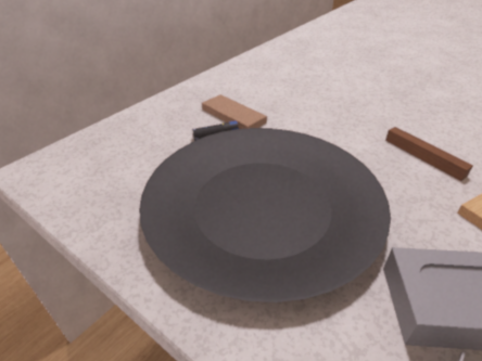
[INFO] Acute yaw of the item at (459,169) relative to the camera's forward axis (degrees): 34
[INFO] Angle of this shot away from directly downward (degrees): 50
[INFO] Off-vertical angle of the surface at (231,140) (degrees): 69
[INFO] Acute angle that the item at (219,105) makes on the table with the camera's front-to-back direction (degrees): 44
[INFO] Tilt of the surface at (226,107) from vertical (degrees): 89
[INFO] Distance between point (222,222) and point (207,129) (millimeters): 167
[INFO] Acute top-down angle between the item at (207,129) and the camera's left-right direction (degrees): 19
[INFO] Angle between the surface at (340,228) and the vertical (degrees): 73
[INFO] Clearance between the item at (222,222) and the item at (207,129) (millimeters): 20
